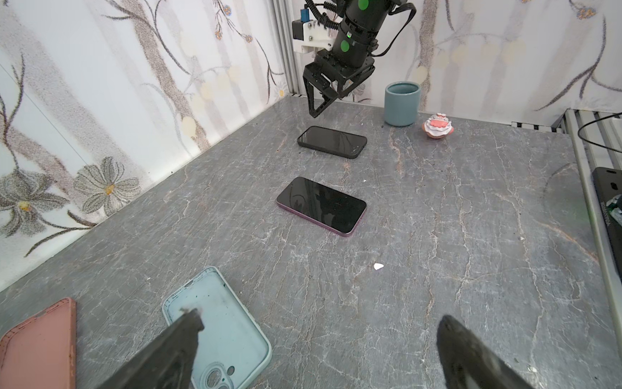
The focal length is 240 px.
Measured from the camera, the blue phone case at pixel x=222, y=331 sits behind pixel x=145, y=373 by 0.21 metres.
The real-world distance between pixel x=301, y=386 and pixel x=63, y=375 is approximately 0.26 metres.
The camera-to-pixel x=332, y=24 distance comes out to 0.37 metres.
